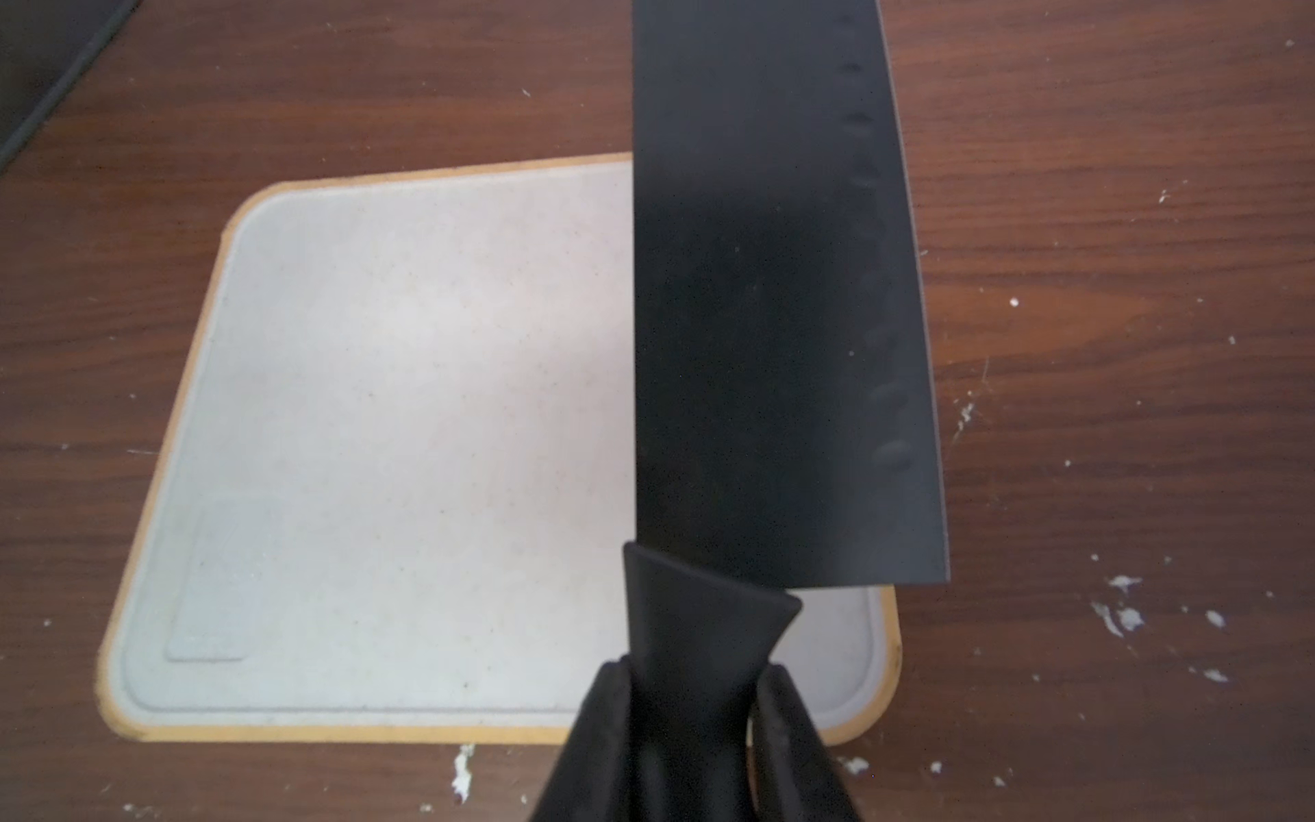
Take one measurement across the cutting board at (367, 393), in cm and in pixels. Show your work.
Physical span ≈ 21.4 cm
Edge pixels: (364, 741), (369, 177)
Span in the image = √((369 − 364)² + (741 − 177)²) = 564 px
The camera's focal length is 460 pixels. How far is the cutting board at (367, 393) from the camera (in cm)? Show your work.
Depth = focal length × physical span / span in the image = 460 × 21.4 / 564 = 17.5 cm
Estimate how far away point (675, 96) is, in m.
0.119
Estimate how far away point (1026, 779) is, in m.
0.130
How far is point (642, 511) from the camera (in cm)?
9.7
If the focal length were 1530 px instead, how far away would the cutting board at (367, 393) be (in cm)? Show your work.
Depth = focal length × physical span / span in the image = 1530 × 21.4 / 564 = 58.1 cm
